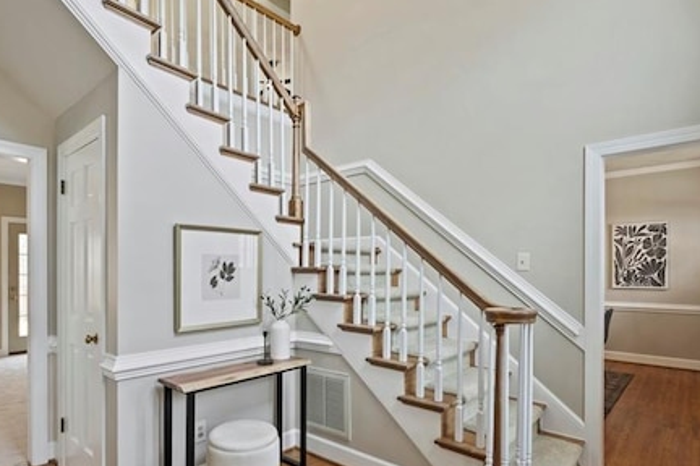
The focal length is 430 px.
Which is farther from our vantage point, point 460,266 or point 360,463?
point 460,266

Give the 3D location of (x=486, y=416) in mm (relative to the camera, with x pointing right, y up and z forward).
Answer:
(693, -951, 2176)

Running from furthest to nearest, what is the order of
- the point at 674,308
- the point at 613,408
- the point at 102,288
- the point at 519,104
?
1. the point at 674,308
2. the point at 613,408
3. the point at 519,104
4. the point at 102,288

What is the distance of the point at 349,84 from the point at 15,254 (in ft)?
18.9

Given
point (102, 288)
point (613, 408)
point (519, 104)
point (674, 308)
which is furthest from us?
point (674, 308)

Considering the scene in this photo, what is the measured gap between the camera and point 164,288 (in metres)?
2.32

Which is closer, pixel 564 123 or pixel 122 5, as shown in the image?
pixel 122 5

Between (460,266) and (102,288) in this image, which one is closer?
(102,288)

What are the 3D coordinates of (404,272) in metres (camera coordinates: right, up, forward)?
(0.31, -0.25, 2.55)

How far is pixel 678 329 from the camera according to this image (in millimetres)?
5919

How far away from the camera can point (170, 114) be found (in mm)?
2430

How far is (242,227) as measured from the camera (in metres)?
2.75

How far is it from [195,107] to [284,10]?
468 centimetres

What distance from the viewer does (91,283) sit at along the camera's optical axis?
2.41 m

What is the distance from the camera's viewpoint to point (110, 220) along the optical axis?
86.6 inches

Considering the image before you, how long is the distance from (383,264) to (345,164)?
1193 mm

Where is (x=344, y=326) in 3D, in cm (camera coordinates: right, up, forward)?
(-5, -63, 278)

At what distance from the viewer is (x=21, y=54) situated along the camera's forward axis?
2489mm

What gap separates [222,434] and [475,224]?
239cm

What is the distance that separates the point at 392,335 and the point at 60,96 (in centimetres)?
262

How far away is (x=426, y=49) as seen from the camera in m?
3.87

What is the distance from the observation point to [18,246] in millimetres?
6245

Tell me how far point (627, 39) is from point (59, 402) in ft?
14.7
